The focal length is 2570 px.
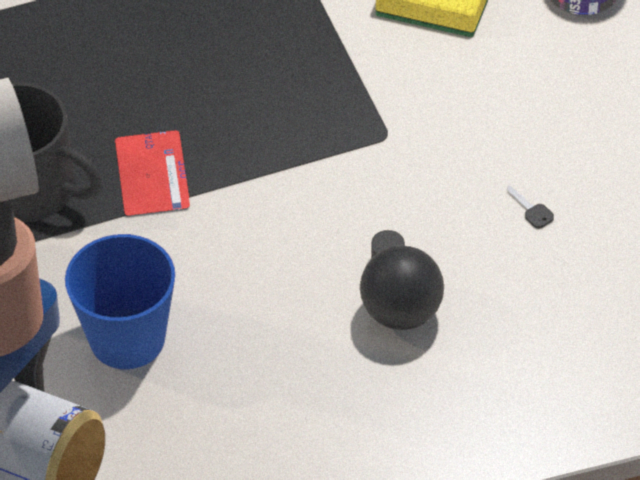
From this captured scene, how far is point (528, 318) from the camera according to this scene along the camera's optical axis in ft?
6.711

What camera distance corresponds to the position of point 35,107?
2.120 metres

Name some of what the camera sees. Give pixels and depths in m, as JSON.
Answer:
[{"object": "cup", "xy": [122, 298], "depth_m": 2.044}, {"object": "card", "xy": [152, 173], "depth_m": 2.144}]

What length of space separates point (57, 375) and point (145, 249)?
12.2cm

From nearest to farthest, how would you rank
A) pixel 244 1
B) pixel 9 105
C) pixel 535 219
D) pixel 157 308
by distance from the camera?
1. pixel 9 105
2. pixel 157 308
3. pixel 535 219
4. pixel 244 1

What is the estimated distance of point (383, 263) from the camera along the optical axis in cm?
200.2

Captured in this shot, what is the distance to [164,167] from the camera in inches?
84.55

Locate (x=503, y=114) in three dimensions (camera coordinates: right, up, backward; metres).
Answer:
(0.156, 0.107, -2.184)

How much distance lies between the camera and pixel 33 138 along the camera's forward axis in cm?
215.2

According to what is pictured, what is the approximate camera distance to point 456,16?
2.226m

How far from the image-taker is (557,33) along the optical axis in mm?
2243

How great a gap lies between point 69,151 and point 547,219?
1.290 feet

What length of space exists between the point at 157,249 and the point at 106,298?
0.072 metres

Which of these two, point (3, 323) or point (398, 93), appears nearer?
point (3, 323)

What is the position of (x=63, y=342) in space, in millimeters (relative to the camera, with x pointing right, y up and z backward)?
(-203, -81, -2037)

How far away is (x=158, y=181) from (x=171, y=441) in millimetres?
261

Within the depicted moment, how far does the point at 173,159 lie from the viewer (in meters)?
2.153

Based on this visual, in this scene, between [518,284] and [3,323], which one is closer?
[3,323]
